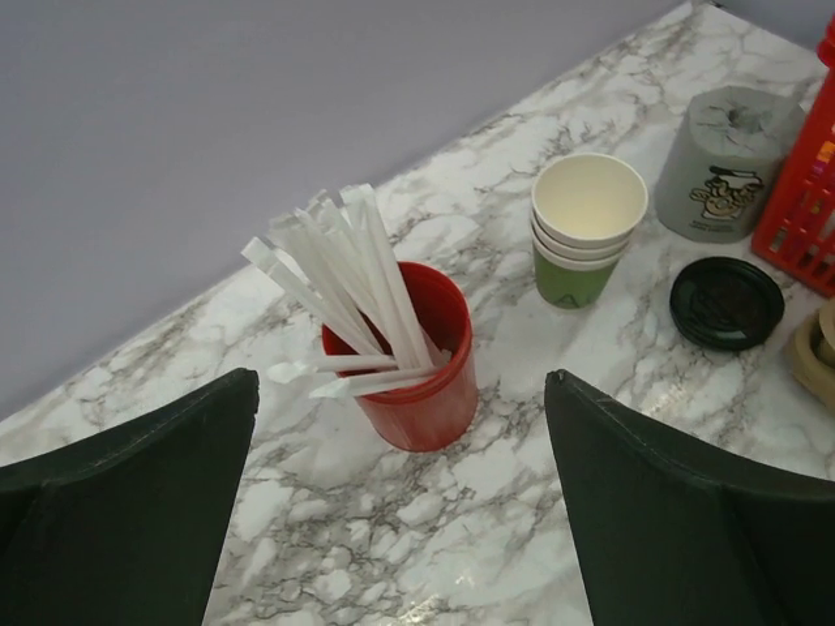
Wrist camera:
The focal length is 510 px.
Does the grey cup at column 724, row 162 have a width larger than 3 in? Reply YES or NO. YES
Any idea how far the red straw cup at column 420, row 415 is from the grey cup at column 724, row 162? 13.5 in
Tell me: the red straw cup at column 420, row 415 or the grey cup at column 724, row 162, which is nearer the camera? the red straw cup
